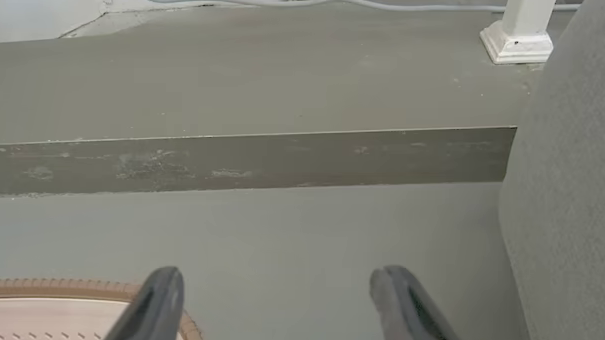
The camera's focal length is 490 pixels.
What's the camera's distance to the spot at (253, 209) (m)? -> 0.537
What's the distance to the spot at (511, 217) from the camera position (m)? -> 0.352
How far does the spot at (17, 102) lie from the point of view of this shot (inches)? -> 23.3
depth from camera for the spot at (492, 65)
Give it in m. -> 0.609
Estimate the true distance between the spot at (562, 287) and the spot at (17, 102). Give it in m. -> 0.607
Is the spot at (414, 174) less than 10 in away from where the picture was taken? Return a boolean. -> False
